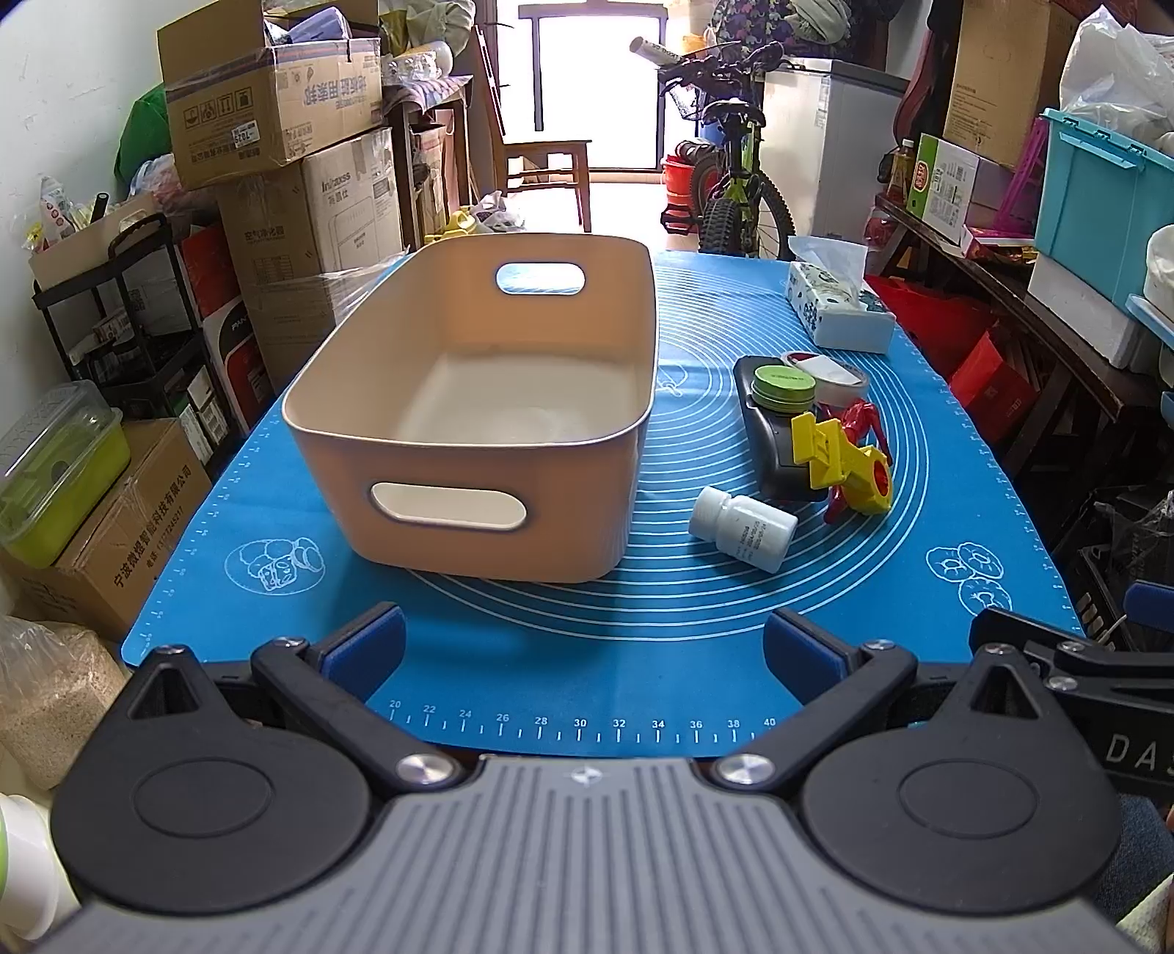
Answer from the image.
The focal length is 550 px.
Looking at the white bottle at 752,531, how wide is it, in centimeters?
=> 3.6 centimeters
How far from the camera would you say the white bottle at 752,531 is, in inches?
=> 12.2 inches
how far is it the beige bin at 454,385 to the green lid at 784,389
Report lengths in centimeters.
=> 28.2 centimeters
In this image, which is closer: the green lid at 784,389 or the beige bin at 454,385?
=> the green lid
